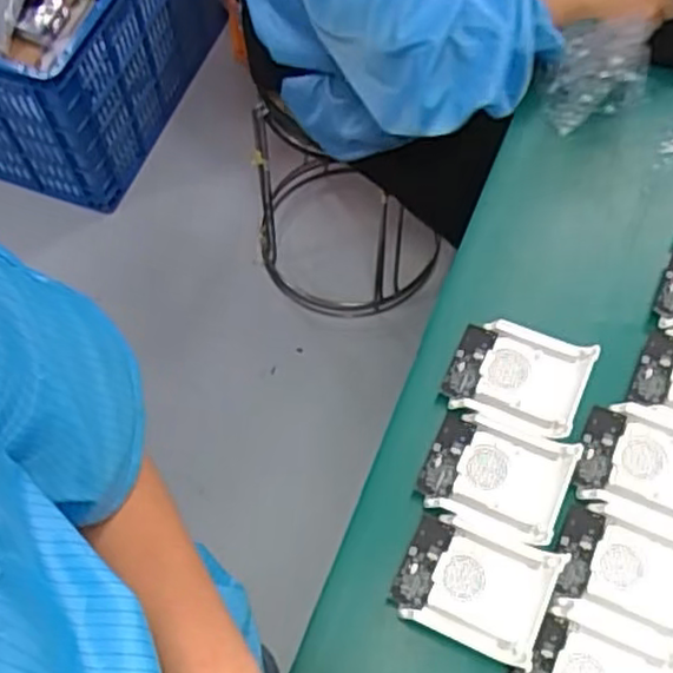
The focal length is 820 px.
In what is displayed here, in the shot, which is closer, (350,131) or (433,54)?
(433,54)

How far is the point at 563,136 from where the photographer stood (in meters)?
0.878

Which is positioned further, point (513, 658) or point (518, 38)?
point (518, 38)

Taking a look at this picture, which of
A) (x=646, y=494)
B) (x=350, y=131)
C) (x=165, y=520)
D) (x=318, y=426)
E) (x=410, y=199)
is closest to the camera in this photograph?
(x=165, y=520)

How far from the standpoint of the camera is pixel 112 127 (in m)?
1.691

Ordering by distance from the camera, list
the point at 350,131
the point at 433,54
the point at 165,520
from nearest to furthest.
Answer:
the point at 165,520 → the point at 433,54 → the point at 350,131

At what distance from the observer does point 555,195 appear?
83.0 cm

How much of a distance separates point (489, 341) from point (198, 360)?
995 millimetres

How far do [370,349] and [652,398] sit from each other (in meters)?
0.932

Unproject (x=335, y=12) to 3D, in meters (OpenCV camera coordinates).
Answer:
(-0.002, -0.342, 0.882)

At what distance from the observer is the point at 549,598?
614 millimetres

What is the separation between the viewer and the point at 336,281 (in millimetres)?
1676

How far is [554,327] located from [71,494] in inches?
20.22

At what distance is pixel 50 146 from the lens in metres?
1.658

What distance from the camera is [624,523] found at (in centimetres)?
65.2

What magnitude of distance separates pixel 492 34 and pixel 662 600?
55.5 centimetres

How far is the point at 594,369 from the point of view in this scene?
0.720 metres

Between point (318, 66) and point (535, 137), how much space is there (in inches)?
12.18

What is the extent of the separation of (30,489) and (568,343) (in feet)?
1.695

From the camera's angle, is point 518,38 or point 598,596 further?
point 518,38

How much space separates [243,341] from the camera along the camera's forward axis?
1644 mm

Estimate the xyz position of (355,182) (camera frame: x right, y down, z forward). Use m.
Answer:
(0.042, -0.348, 1.874)

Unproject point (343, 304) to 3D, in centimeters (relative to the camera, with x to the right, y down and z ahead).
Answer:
(1.4, -6.3, 166.1)
